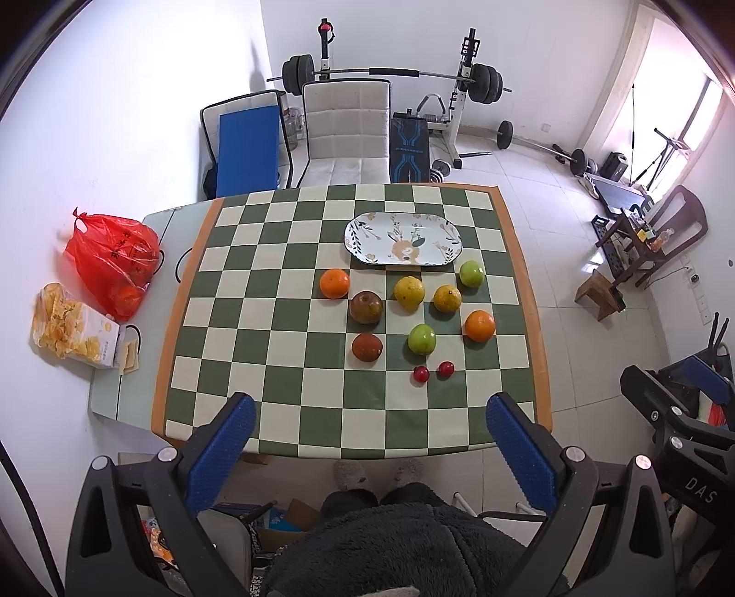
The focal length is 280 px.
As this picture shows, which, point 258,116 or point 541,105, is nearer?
point 258,116

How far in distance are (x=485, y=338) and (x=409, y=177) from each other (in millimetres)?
1386

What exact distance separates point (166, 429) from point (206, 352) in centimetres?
20.3

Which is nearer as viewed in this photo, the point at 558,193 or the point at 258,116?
the point at 258,116

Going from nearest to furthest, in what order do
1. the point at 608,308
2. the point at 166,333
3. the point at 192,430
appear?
the point at 192,430 < the point at 166,333 < the point at 608,308

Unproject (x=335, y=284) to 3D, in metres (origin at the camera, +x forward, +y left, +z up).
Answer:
(0.552, 0.068, 0.056)

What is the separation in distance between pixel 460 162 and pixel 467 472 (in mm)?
1999

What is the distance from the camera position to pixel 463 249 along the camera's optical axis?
0.644m

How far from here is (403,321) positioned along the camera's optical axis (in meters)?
0.567

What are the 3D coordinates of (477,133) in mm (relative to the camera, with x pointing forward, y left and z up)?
(2087, -1002, 1649)

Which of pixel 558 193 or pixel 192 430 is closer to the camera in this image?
pixel 192 430

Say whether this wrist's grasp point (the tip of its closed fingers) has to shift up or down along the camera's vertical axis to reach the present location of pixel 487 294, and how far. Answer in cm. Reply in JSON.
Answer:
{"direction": "up", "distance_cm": 7.6}

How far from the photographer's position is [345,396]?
1.652ft

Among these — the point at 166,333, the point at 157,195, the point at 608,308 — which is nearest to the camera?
the point at 166,333

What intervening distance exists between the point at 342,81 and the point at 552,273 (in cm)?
156.1

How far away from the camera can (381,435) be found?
474mm

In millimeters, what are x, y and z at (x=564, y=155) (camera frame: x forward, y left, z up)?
(1927, -1885, 1518)

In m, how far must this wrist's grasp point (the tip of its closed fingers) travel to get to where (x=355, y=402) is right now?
0.391

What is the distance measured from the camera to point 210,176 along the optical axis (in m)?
1.088

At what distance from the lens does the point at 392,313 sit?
57.4 centimetres

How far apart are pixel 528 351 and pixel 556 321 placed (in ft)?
3.506

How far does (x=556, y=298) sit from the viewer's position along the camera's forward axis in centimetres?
139.8

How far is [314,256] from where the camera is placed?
24.85 inches

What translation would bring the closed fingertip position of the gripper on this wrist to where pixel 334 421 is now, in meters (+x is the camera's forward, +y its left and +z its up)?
(0.353, 0.063, -0.164)

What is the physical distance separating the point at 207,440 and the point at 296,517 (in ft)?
3.941

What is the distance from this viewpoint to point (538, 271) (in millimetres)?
1474

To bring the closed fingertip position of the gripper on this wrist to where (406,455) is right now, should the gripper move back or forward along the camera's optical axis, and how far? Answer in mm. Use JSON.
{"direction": "forward", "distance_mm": 328}
